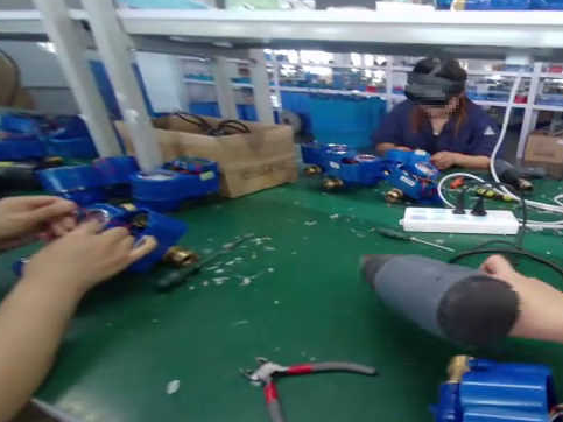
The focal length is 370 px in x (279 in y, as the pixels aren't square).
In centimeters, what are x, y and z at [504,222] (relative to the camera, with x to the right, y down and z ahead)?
(42.3, 3.1, 65.4)

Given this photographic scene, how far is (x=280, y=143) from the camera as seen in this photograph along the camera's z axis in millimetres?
1056

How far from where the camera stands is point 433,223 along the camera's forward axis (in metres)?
0.690

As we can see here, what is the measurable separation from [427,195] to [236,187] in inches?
17.47

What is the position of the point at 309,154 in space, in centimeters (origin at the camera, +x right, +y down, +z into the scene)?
(7.9, -21.7, 115.3)

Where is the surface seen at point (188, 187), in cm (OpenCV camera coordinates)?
(-17.3, -6.4, 92.1)

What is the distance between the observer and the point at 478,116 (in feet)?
3.971

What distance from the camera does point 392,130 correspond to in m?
1.394

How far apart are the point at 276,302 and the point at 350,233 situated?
0.836 ft

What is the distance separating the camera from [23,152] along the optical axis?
1369mm

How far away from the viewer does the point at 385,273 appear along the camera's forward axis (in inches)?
14.51

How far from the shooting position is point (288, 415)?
354 millimetres

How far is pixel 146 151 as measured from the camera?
0.964 metres

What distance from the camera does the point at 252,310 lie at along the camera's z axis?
532mm

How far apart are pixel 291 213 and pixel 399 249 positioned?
0.293 m
